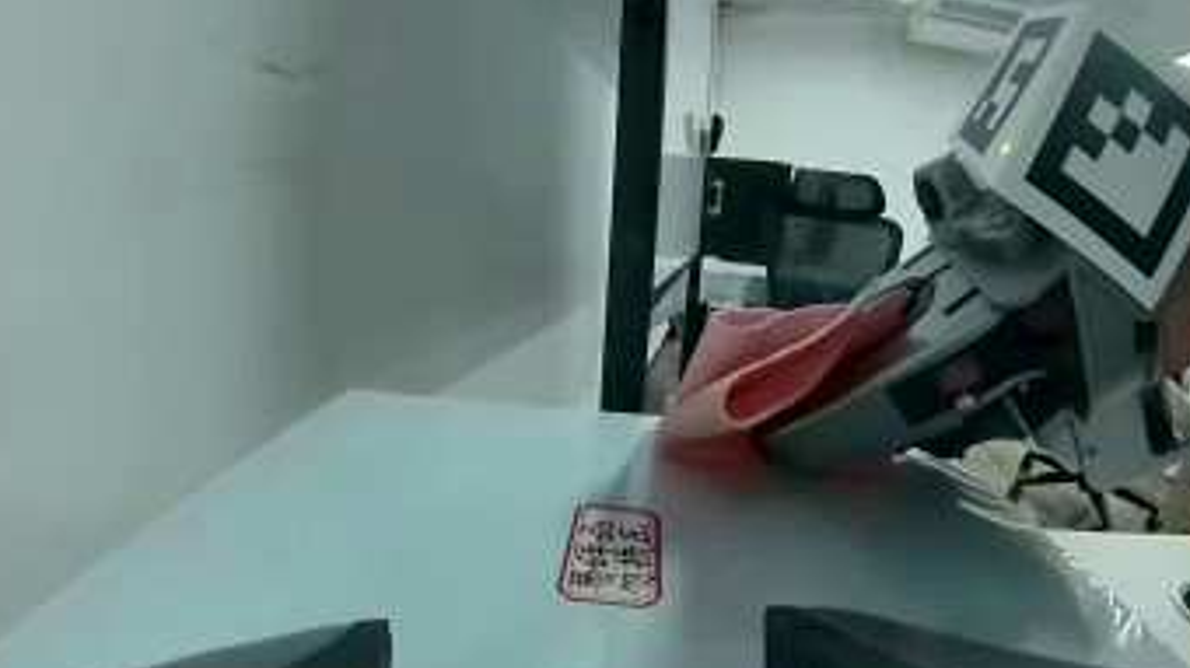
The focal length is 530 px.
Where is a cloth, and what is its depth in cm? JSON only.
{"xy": [754, 368], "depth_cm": 18.0}
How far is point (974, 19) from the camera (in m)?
3.41
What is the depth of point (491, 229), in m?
0.83
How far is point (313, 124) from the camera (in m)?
0.43
